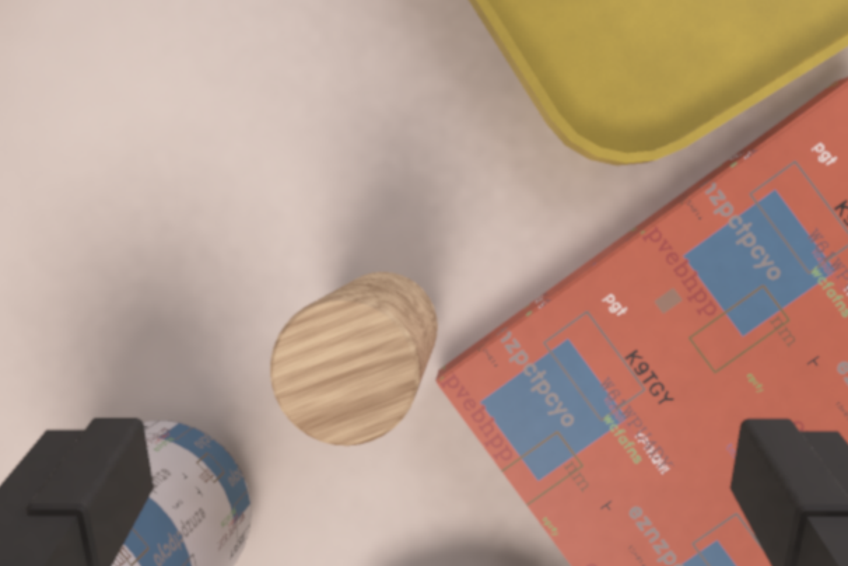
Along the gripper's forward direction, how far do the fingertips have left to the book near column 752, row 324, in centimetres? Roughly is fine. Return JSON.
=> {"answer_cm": 13}
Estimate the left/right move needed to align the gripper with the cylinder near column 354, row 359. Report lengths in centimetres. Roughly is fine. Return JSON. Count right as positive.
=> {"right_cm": -2}
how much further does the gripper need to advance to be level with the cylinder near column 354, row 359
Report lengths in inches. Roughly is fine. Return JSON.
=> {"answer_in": 3}
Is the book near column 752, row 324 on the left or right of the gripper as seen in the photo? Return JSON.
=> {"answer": "right"}
